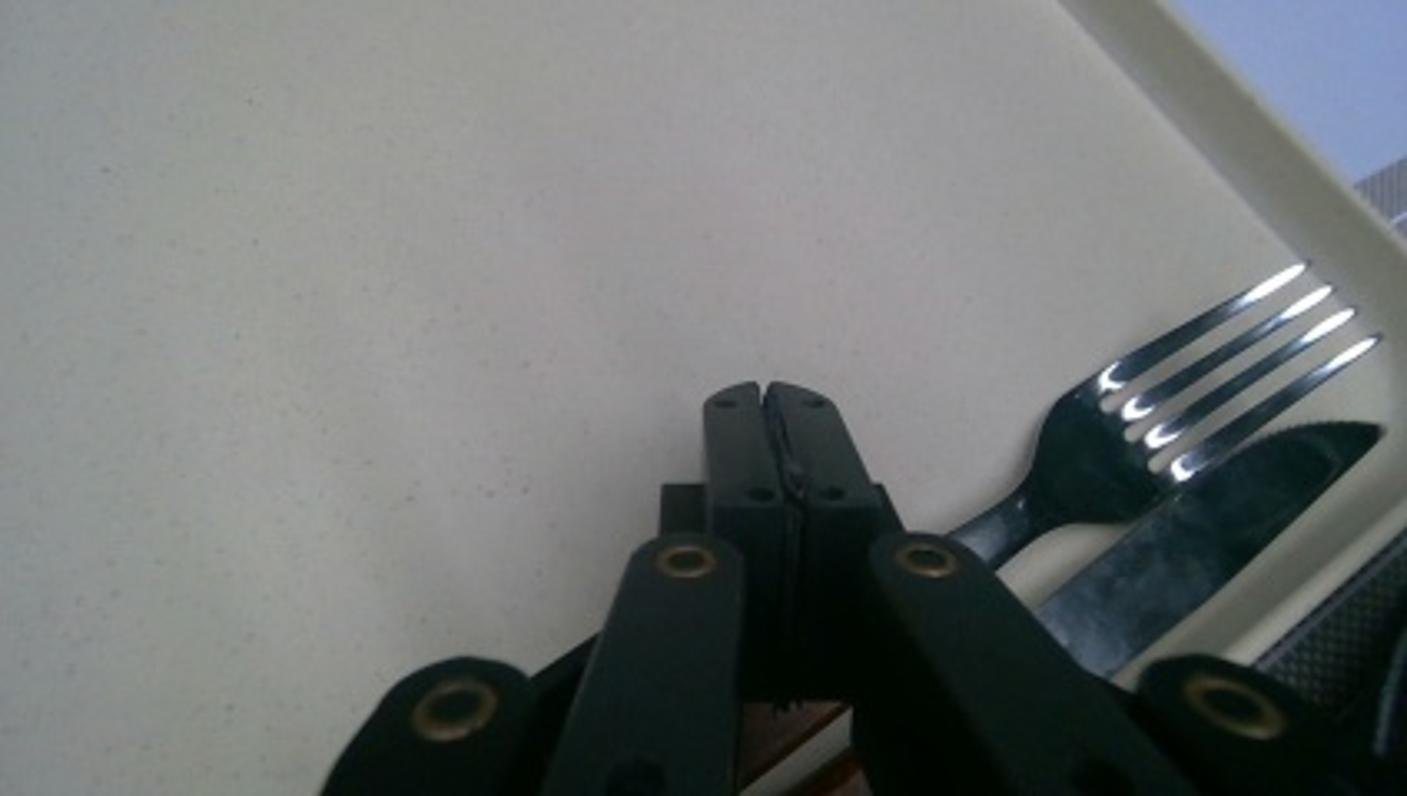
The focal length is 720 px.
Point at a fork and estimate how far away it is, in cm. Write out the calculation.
Pixel: (1093, 482)
Edge pixels: (1114, 363), (1191, 475)
Span in the image = √((1191 - 1114)² + (475 - 363)²) = 136 px
Real span ≈ 2.4 cm
Depth = focal length · real span / span in the image = 720 · 2.4 / 136 = 12.7 cm
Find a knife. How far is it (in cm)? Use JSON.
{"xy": [1192, 542], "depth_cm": 11.8}
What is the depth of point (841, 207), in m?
0.141
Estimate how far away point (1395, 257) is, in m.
0.144
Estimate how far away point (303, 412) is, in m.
0.108
